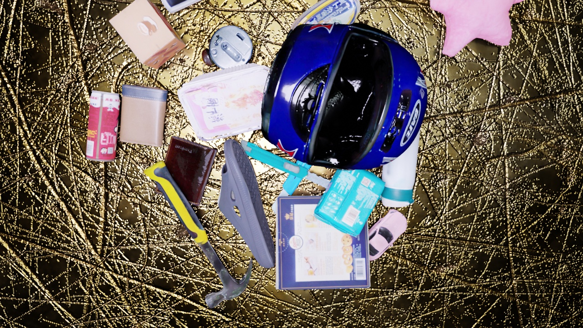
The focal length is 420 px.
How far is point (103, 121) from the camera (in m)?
0.788
